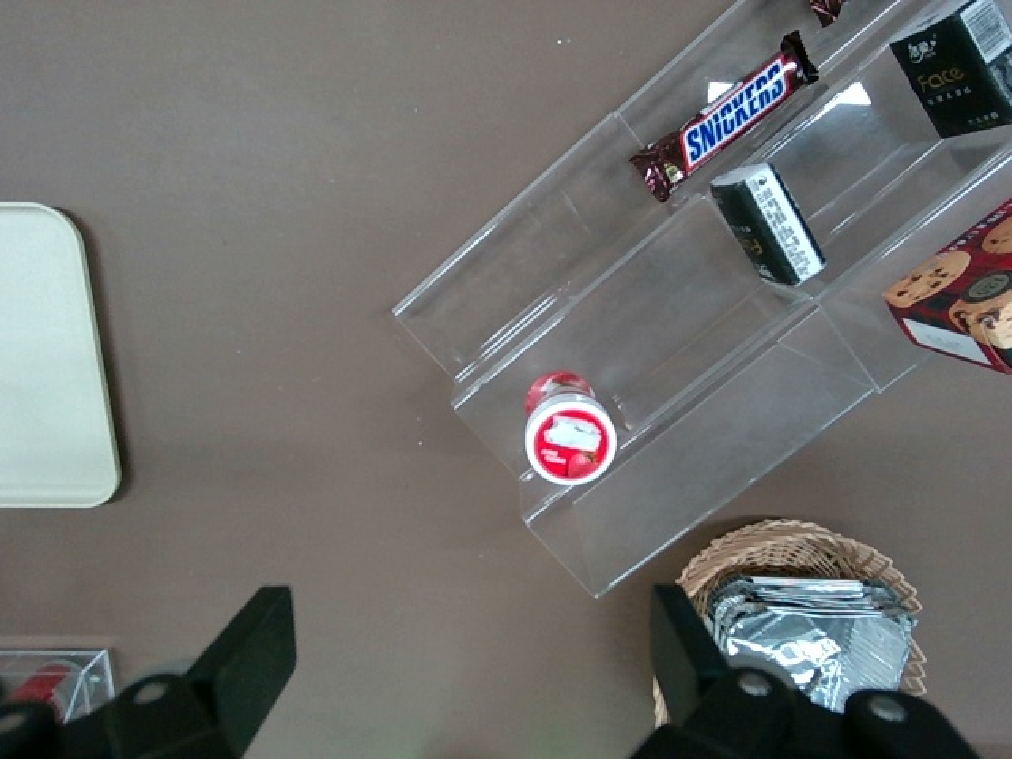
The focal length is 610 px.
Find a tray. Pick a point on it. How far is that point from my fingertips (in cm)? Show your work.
Where the fingertips would meet: at (475, 589), depth ≈ 15.5 cm
Tray: at (46, 356), depth ≈ 52.3 cm
Forward = object depth − fingertip depth = 52.3 − 15.5 = 36.8 cm
Right of the fingertips ≈ -39.5 cm
Down from the fingertips ≈ -7.4 cm
Total distance = √(forward² + right² + down²) = √(36.8² + (-39.5)² + (-7.4)²) = 54.5 cm
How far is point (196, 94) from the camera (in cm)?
47.4
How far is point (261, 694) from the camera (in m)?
0.12
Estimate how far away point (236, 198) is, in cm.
49.4
